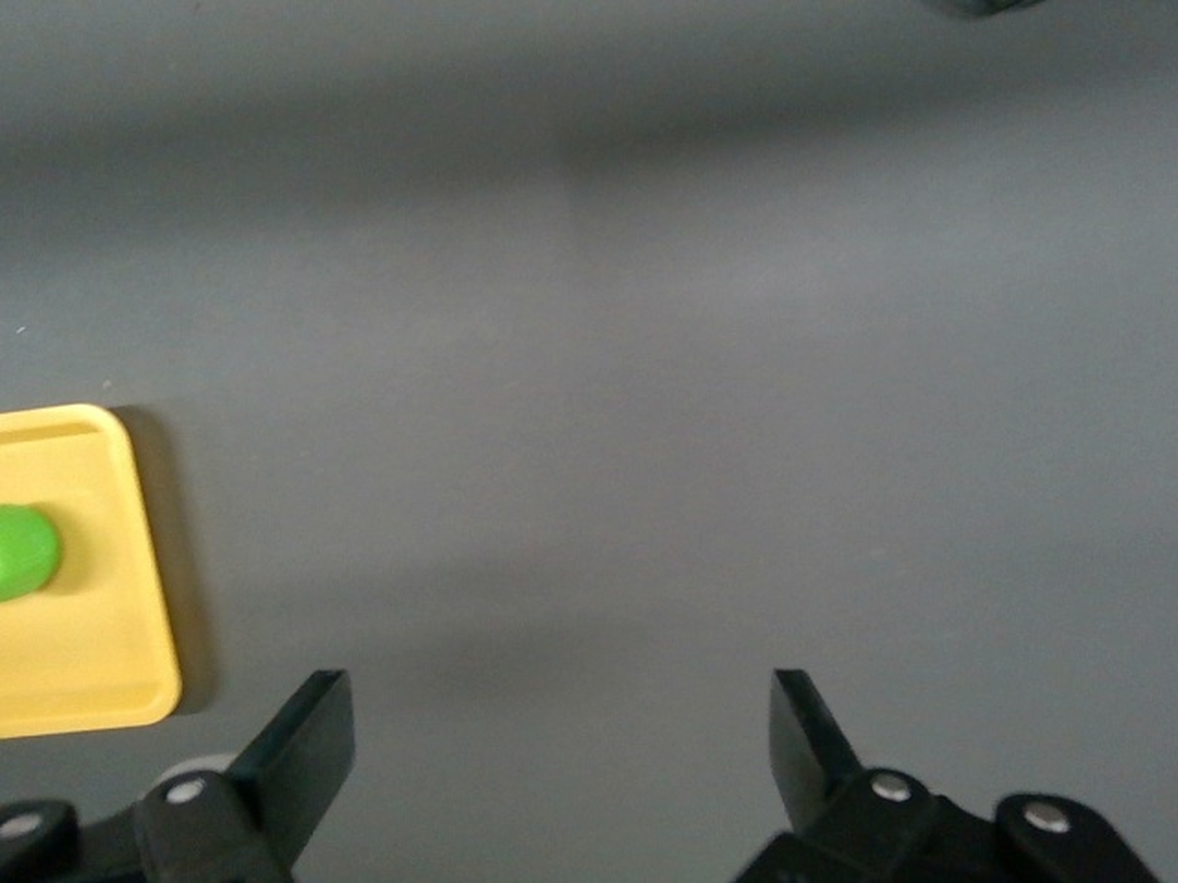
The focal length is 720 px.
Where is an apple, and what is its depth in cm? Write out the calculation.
Pixel: (26, 550)
Opposite edges: (31, 506), (31, 593)
Size in pixels = 593 − 506 = 87 px
Real size ≈ 7.0 cm
Depth = focal length × real size / size in pixels = 720 × 7.0 / 87 = 57.9 cm
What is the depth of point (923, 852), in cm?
9.3
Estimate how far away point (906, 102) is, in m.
0.51
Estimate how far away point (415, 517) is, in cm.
56.7
